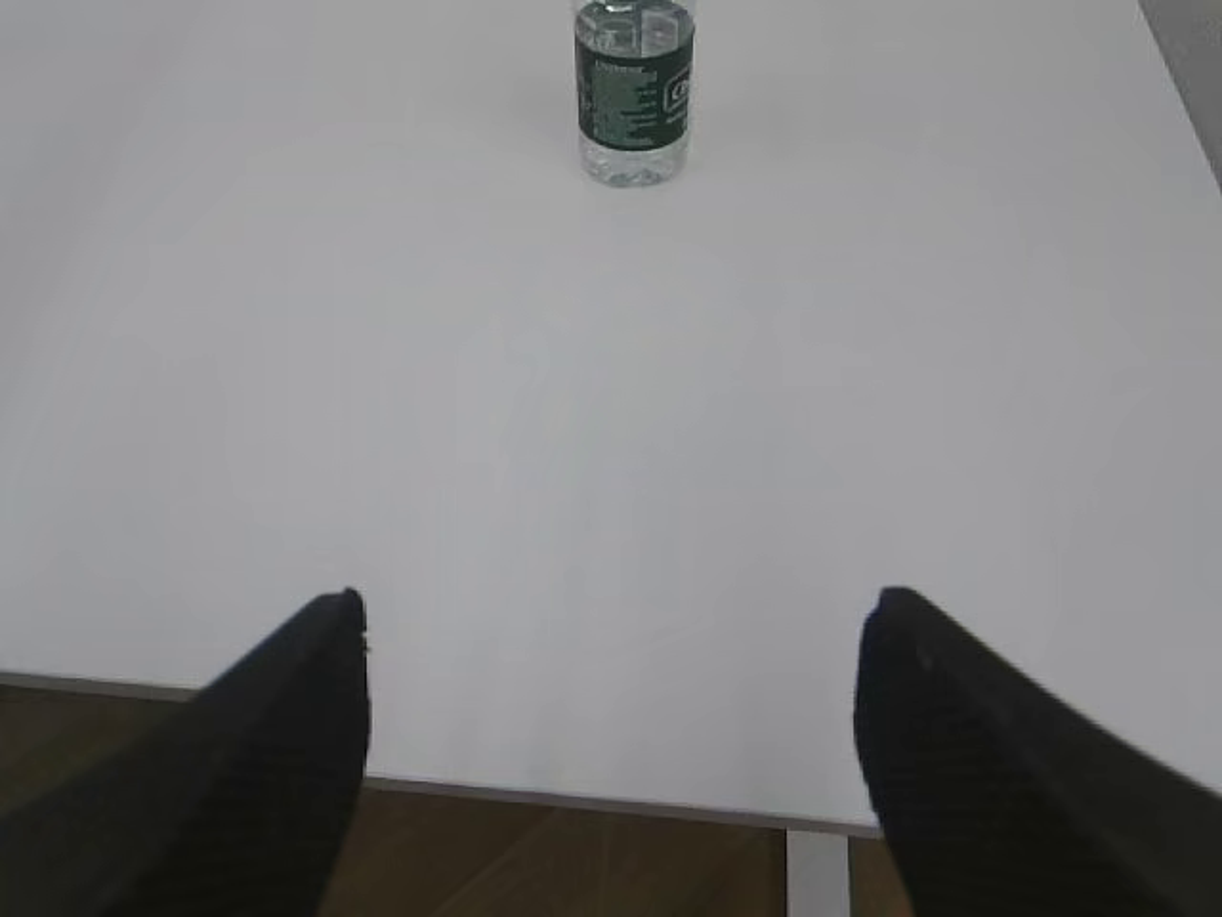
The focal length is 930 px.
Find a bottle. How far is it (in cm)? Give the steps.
Position in the image: (632, 94)
Endpoints: (577, 93), (690, 93)
Size in pixels = 690 - 577 = 113 px
Real size ≈ 5.7 cm
Depth = focal length * real size / size in pixels = 930 * 5.7 / 113 = 46.9 cm
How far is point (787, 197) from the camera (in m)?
0.509
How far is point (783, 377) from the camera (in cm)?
43.5
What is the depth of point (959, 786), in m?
0.089
